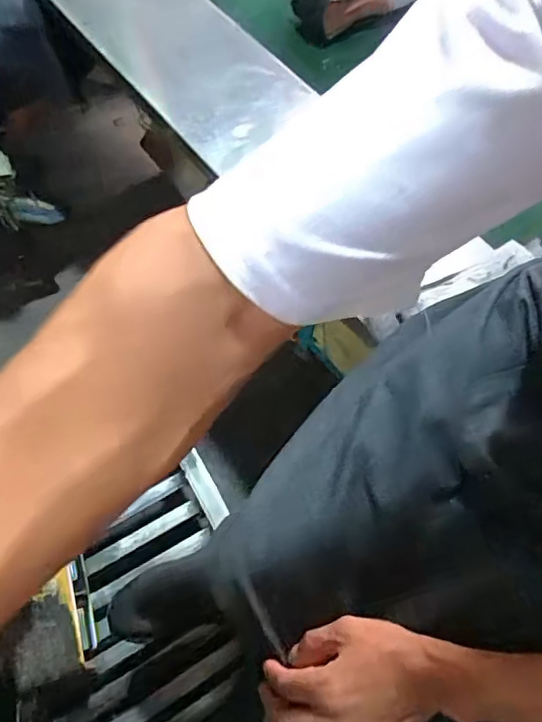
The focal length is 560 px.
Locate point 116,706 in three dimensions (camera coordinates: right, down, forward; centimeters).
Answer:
(-26.0, 57.6, 95.7)

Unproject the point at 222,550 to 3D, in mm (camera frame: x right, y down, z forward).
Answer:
(-47, 180, 543)

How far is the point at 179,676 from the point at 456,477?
712 millimetres

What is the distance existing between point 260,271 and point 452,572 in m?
0.403

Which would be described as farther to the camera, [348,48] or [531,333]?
[348,48]

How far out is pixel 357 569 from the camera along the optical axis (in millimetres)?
526

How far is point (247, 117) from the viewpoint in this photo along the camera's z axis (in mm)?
849

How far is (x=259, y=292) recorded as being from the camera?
8.84 inches

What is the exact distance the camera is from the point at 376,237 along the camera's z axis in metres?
0.213

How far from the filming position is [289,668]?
489 millimetres

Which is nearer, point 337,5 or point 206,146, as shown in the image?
point 206,146

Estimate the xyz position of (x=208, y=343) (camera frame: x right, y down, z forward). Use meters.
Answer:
(-0.026, -0.007, 0.226)

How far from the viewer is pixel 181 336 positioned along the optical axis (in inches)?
8.64

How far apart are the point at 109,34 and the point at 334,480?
911 millimetres

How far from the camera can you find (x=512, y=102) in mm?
193

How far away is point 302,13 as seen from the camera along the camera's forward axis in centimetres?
96.9

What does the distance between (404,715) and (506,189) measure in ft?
1.385

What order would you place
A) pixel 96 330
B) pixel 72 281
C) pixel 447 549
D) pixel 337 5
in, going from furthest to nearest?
pixel 72 281 → pixel 337 5 → pixel 447 549 → pixel 96 330

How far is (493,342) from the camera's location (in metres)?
0.540

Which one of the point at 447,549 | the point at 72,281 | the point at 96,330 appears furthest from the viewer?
the point at 72,281

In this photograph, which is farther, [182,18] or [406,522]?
[182,18]

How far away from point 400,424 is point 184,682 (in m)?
0.703

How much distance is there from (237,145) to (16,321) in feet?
3.117
